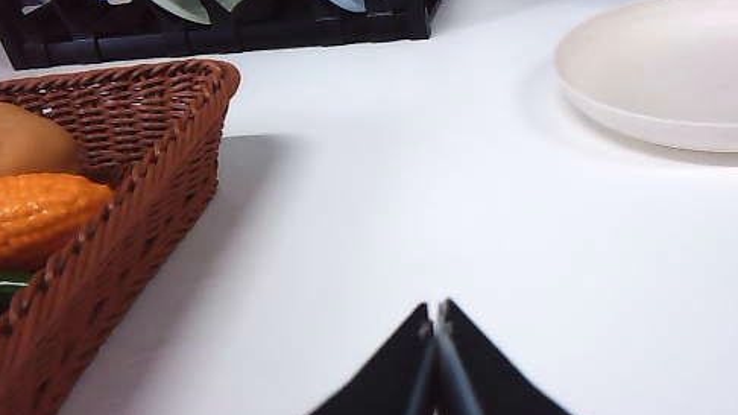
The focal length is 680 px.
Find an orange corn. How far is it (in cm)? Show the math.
Location: (8, 221)
Edges: (22, 175), (26, 270)
Apparent size = √((26 − 22)² + (270 − 175)²) = 95 px
Real size ≈ 4.5 cm
Depth = focal length × real size ÷ apparent size = 680 × 4.5 ÷ 95 = 32.2 cm
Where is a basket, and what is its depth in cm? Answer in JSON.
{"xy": [146, 122], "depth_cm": 41.3}
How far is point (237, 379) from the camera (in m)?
0.28
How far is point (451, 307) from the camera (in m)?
0.14
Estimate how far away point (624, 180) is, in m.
0.36
